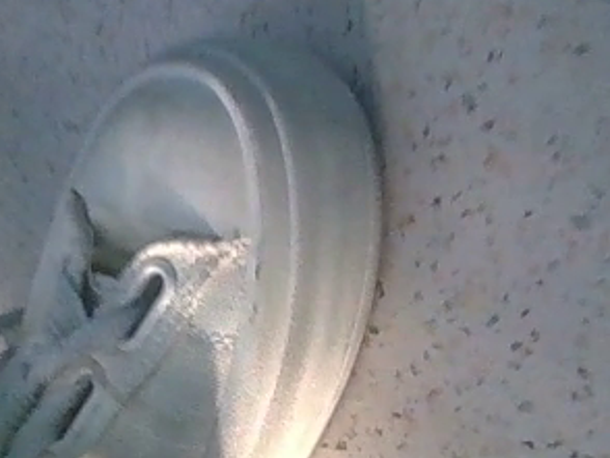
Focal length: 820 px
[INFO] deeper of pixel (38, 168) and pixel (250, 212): Pixel (38, 168).
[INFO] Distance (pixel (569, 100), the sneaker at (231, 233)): 8 centimetres.
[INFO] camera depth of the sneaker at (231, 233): 19 centimetres.
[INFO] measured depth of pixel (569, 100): 19 centimetres.
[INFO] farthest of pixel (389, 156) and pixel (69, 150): Pixel (69, 150).
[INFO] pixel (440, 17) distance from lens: 21 centimetres.
